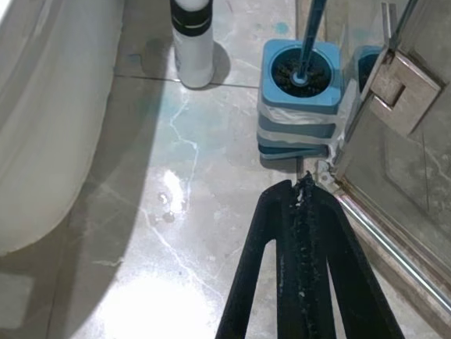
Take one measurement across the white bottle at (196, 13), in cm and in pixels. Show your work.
Real span ≈ 5.4 cm
Endpoints: (171, 15), (212, 13)
Span in the image = √((212 − 171)² + (15 − 13)²) = 41 px
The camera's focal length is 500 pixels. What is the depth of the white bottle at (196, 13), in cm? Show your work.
Depth = focal length × real span / span in the image = 500 × 5.4 / 41 = 65.9 cm
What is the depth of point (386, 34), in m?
0.482
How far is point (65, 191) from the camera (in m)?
0.713
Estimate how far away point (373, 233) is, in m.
0.694
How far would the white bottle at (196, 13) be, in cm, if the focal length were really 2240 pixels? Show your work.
Depth = focal length × real span / span in the image = 2240 × 5.4 / 41 = 295.0 cm
